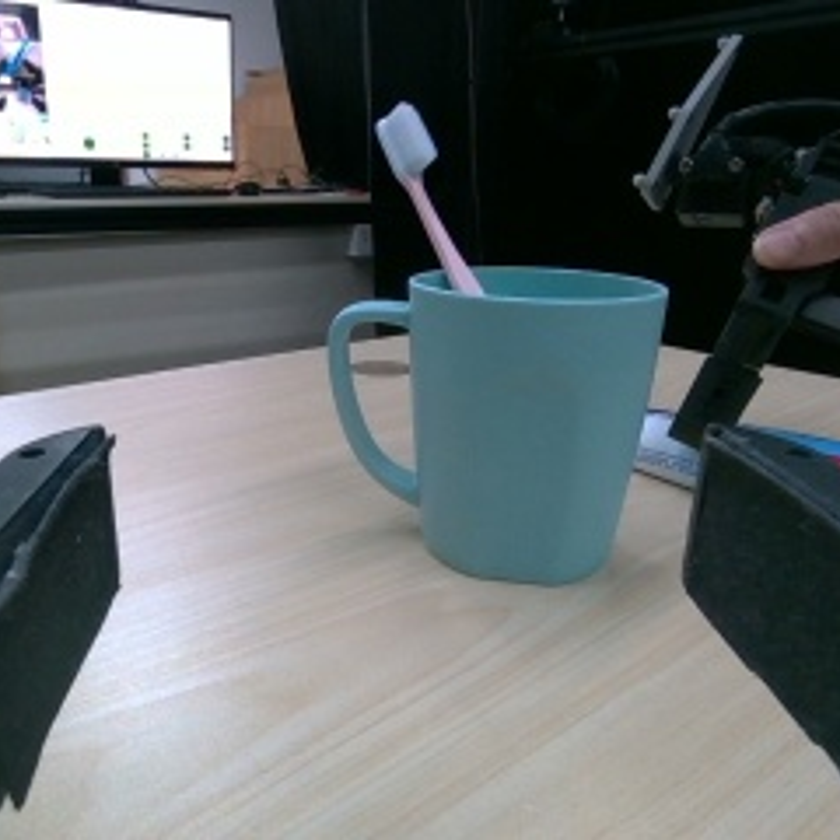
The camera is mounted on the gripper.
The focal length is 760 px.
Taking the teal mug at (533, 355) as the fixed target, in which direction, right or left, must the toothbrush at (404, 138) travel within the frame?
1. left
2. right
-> 2. right
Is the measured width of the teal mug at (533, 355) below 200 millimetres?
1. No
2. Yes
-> 2. Yes
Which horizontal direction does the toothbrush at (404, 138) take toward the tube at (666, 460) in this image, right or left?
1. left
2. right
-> 2. right
